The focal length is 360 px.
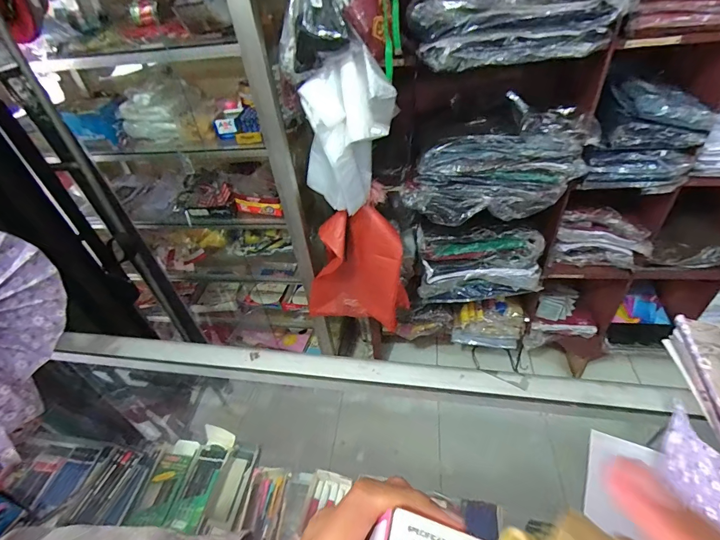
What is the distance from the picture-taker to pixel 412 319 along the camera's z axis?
137.5 cm

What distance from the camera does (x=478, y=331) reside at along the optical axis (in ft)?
4.45

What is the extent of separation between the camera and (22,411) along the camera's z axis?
36.1 cm

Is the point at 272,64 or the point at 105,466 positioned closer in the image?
the point at 105,466

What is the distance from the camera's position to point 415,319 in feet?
4.53

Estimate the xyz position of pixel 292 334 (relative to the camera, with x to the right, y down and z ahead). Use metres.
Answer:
(-0.275, 0.266, 1.488)

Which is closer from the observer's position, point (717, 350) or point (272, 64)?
point (717, 350)

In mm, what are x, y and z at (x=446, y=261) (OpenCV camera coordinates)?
(264, -26, 1105)

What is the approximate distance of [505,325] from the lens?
1325 mm

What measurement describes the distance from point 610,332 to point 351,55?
4.100 feet

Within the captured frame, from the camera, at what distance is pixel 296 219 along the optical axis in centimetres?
100.9

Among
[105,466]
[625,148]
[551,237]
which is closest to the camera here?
[105,466]

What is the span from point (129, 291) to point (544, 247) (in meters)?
1.16

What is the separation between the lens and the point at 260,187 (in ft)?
3.62

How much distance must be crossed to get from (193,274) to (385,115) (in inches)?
44.26

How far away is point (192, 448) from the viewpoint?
544mm

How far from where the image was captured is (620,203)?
1057 millimetres

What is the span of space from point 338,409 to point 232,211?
0.73 meters

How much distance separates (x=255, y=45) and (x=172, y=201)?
0.61 meters

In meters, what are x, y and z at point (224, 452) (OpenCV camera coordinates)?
(-0.206, 0.278, 0.554)

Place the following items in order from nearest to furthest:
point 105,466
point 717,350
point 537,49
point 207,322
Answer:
point 717,350, point 105,466, point 537,49, point 207,322

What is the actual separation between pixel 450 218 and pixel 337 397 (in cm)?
58.4

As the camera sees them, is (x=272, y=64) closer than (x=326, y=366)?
No
